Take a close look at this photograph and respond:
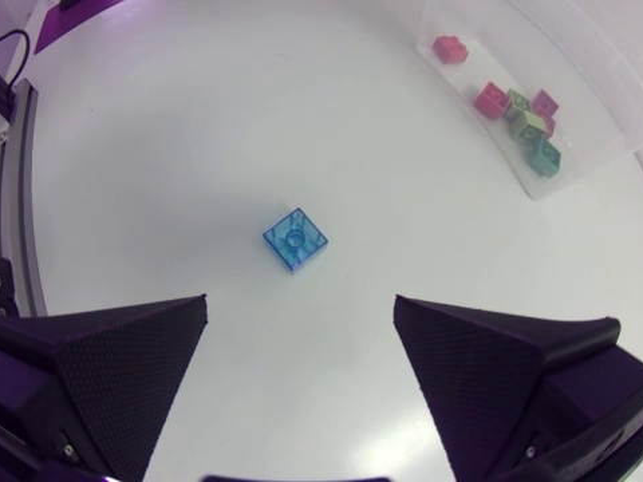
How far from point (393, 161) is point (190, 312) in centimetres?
21.2

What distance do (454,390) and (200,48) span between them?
0.37 metres

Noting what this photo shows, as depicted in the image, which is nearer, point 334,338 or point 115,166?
point 334,338

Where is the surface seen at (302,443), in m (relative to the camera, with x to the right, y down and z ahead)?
(-0.012, 0.146, 0.183)

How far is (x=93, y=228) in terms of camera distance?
0.691ft

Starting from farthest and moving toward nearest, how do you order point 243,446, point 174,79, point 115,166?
point 174,79 → point 115,166 → point 243,446

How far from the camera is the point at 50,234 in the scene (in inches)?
8.01

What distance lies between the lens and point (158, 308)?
0.243 ft

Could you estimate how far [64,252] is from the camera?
0.661 feet

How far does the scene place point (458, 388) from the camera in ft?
0.22

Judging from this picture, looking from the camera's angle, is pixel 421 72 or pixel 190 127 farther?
pixel 421 72

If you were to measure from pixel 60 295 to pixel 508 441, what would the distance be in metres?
0.30

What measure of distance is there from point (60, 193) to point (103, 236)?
0.08 meters

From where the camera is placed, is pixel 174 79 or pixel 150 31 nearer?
pixel 174 79

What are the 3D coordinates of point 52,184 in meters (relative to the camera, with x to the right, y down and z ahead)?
(-0.274, -0.055, 0.217)

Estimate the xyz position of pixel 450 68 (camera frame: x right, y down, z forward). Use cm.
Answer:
(14.4, -18.5, 27.3)

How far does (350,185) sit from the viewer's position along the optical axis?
241 millimetres

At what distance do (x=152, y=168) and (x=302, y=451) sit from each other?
0.26 metres

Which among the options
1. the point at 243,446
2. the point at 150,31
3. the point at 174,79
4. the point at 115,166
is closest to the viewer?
the point at 243,446

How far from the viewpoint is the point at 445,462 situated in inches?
7.22

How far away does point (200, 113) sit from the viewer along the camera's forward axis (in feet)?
0.82

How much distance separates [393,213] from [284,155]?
0.10 m

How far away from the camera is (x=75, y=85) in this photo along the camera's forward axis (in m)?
0.26
